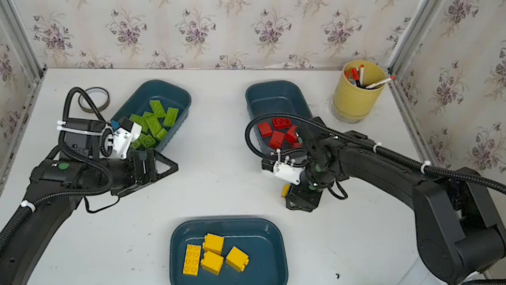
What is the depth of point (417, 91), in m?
1.20
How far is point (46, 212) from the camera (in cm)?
51.4
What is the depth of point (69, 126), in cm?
64.6
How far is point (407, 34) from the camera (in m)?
1.19
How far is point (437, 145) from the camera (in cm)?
109.3
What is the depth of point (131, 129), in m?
0.77
